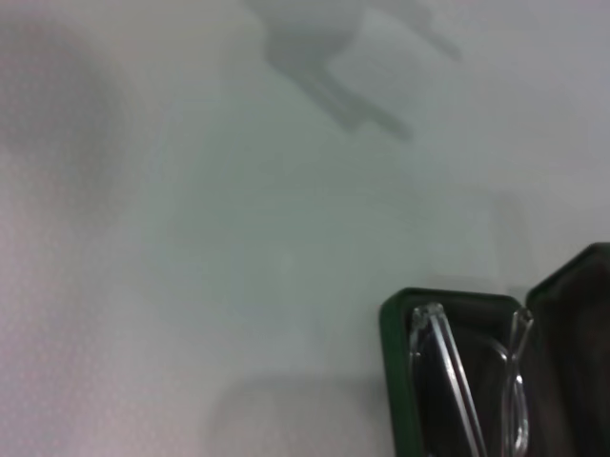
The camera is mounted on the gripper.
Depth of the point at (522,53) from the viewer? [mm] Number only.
362
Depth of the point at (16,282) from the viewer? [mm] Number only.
196
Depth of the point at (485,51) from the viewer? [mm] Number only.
348
